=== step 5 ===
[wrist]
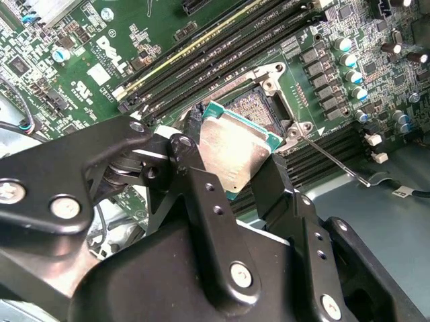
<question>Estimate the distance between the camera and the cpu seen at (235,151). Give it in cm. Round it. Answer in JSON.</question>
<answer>{"answer_cm": 14}</answer>
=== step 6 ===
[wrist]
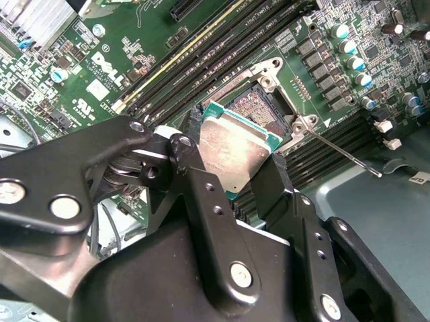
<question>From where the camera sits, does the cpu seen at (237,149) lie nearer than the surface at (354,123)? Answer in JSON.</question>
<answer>{"answer": true}</answer>
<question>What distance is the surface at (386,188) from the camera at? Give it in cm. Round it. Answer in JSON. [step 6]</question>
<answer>{"answer_cm": 21}</answer>
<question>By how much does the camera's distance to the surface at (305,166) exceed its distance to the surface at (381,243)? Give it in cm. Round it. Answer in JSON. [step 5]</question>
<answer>{"answer_cm": 6}</answer>
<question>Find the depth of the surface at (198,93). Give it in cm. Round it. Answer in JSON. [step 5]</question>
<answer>{"answer_cm": 20}</answer>
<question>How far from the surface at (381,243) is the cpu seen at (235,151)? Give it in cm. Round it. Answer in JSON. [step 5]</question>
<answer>{"answer_cm": 13}</answer>
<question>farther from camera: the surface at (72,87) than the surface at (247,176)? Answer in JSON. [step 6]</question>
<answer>{"answer": true}</answer>
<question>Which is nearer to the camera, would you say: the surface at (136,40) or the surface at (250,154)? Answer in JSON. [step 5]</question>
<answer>{"answer": "surface at (250,154)"}</answer>
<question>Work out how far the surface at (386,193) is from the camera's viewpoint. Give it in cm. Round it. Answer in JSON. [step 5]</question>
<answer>{"answer_cm": 21}</answer>
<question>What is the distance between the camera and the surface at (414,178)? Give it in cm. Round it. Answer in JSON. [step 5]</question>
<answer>{"answer_cm": 21}</answer>
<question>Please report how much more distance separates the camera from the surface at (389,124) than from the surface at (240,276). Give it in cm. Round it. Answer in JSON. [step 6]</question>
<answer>{"answer_cm": 13}</answer>
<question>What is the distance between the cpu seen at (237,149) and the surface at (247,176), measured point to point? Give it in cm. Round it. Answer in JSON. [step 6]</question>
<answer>{"answer_cm": 2}</answer>
